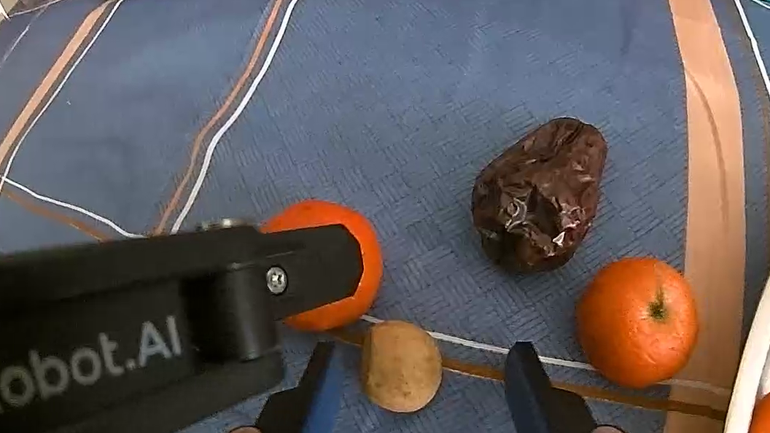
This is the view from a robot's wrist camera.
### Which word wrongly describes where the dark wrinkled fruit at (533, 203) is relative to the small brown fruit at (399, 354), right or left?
left

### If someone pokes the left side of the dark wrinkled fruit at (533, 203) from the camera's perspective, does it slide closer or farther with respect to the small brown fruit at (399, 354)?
farther

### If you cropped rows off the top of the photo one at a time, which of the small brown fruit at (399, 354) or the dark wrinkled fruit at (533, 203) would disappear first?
the dark wrinkled fruit

